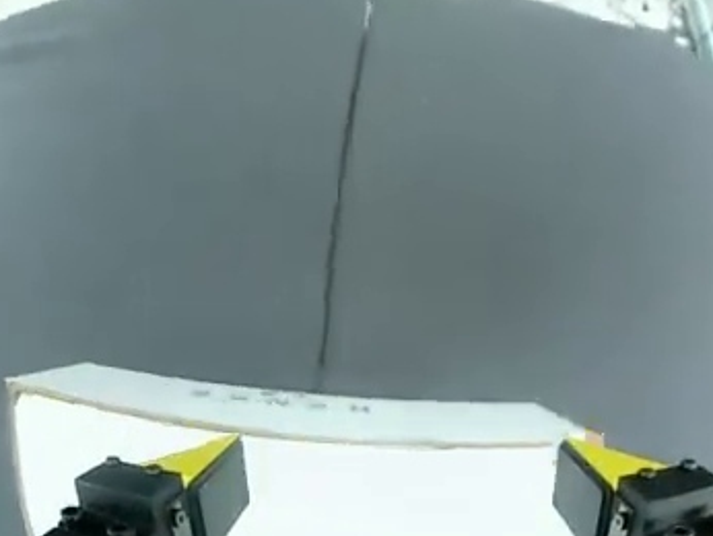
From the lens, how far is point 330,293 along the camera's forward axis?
1.044ft

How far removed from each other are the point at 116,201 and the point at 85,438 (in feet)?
0.65

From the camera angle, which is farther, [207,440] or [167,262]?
[167,262]

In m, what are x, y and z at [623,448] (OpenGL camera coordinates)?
(0.225, -0.156, -0.298)

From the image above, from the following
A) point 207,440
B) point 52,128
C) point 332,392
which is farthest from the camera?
point 52,128

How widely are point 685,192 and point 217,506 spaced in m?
0.43

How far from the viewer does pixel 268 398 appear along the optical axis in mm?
286

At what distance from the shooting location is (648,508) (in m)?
0.06

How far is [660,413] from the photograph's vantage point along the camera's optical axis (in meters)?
0.30

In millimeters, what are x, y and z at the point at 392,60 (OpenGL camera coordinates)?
(27, 176, -339)

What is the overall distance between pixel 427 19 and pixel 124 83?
28.7cm

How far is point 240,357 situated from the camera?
314mm

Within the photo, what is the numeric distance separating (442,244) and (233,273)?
6.23 inches

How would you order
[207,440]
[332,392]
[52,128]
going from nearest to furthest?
[207,440] < [332,392] < [52,128]

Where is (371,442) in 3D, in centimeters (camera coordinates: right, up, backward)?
(0.7, -9.1, -21.5)

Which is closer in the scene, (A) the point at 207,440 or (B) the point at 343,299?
(A) the point at 207,440

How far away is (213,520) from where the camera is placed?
88 millimetres

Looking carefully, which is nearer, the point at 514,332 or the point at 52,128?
the point at 514,332

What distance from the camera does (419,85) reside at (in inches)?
13.22

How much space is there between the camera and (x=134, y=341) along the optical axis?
0.32 meters

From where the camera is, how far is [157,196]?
0.33 m

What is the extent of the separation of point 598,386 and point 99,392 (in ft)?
1.21

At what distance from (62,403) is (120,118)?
0.25 metres
